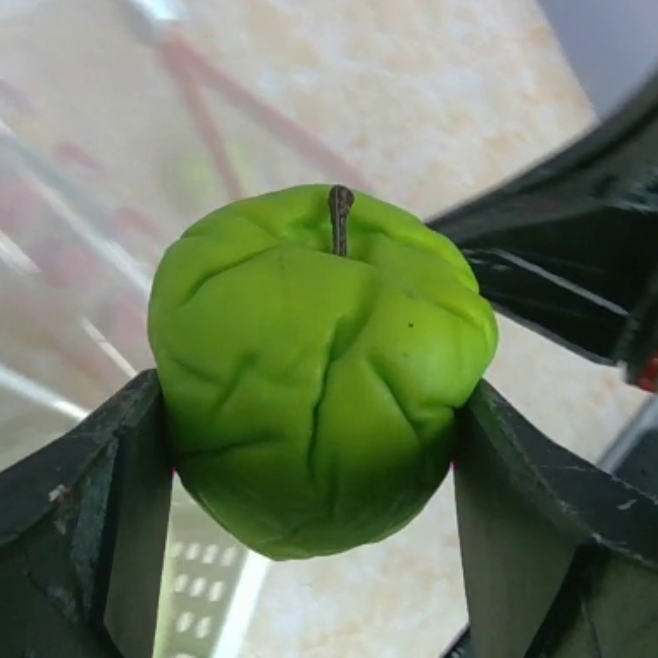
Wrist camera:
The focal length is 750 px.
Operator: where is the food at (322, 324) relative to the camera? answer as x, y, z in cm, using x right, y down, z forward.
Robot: [0.2, 0.4, 11.8]
